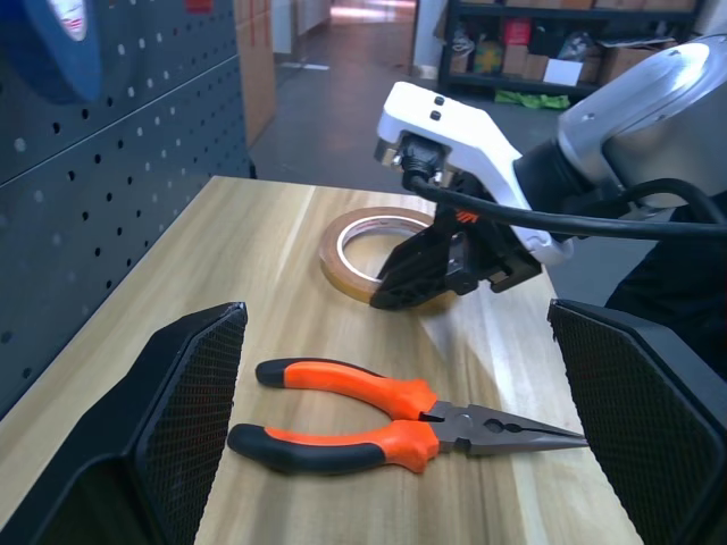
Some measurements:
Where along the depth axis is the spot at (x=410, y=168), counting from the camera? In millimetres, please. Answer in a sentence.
From the viewpoint of this photo, the spot at (x=410, y=168) is 199 mm away.
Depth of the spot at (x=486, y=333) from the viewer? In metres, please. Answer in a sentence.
The spot at (x=486, y=333) appears at a camera distance of 0.276 m.
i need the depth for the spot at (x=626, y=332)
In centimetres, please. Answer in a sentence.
The spot at (x=626, y=332) lies at roughly 7.6 cm from the camera.
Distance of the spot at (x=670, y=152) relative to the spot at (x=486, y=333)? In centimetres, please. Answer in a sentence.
The distance from the spot at (x=486, y=333) to the spot at (x=670, y=152) is 13.8 cm.
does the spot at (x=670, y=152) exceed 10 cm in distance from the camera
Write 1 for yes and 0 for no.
1
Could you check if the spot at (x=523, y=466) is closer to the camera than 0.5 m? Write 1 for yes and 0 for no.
1
